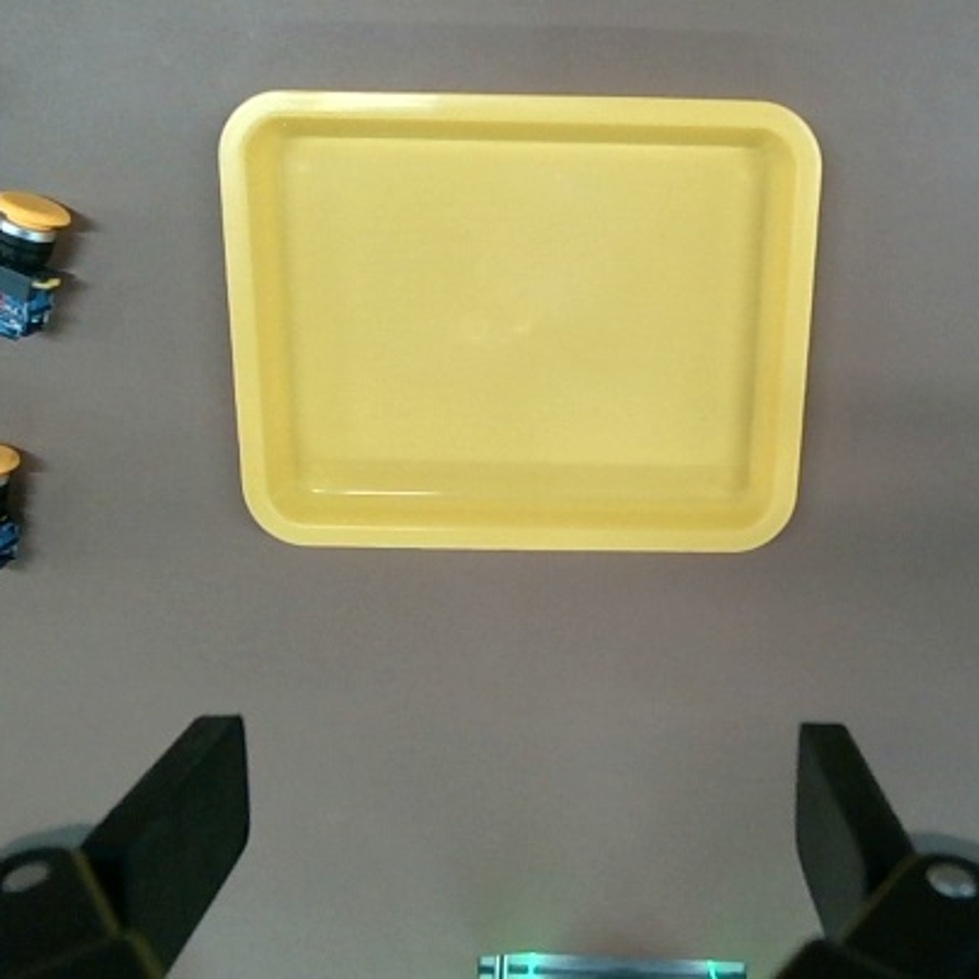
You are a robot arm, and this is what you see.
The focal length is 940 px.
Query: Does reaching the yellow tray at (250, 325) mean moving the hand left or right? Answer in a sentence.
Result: With respect to the fingers, the yellow tray at (250, 325) is located on the left.
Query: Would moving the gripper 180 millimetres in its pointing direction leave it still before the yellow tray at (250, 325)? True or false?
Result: True.
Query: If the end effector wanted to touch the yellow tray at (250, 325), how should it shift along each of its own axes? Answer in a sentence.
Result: The fingertips will meet the yellow tray at (250, 325) after a gripper-frame move of 182 millimetres to the left, 59 millimetres up and 383 millimetres forward.
